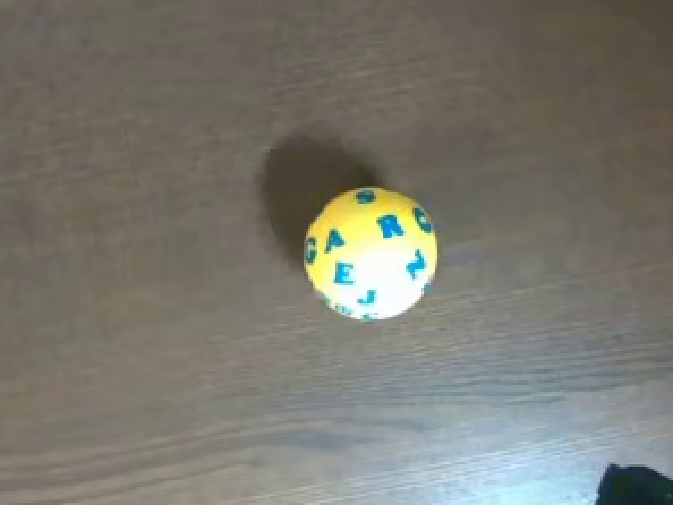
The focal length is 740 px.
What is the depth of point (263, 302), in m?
0.404
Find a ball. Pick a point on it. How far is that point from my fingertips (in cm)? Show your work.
Where the fingertips would meet: at (261, 498), depth ≈ 9.5 cm
Ball: at (372, 232), depth ≈ 34.3 cm
Forward = object depth - fingertip depth = 34.3 - 9.5 = 24.8 cm
Right of the fingertips ≈ 5.1 cm
Down from the fingertips ≈ -3.3 cm
Straight-line distance = √(forward² + right² + down²) = √(24.8² + 5.1² + (-3.3)²) = 25.5 cm
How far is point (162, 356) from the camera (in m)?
0.401
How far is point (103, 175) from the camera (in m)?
0.404
